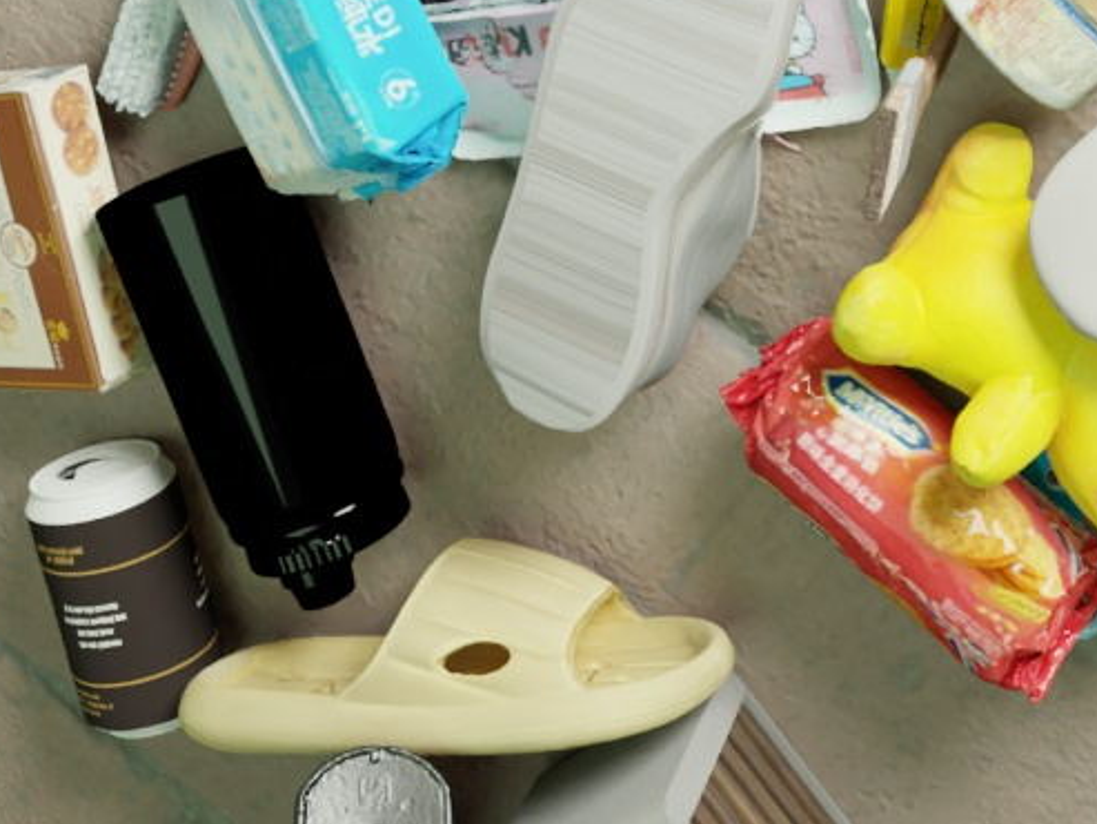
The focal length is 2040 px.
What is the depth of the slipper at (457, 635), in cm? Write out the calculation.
Edges: (194, 677), (733, 673)
Physical size parallel to the image plane ≈ 24.2 cm
Size in the image = sqrt((733 - 194)^2 + (677 - 673)^2) = 539 px
Distance from the camera = focal length * physical size / size in the image = 2040 * 24.2 / 539 = 91.6 cm
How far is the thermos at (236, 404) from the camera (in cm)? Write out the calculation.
Edges: (178, 167), (353, 589)
Physical size parallel to the image plane ≈ 20.4 cm
Size in the image = sqrt((353 - 178)^2 + (589 - 167)^2) = 457 px
Distance from the camera = focal length * physical size / size in the image = 2040 * 20.4 / 457 = 91.1 cm
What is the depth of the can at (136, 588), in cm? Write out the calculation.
Edges: (88, 445), (170, 731)
Physical size parallel to the image plane ≈ 14.2 cm
Size in the image = sqrt((170 - 88)^2 + (731 - 445)^2) = 298 px
Distance from the camera = focal length * physical size / size in the image = 2040 * 14.2 / 298 = 97.2 cm
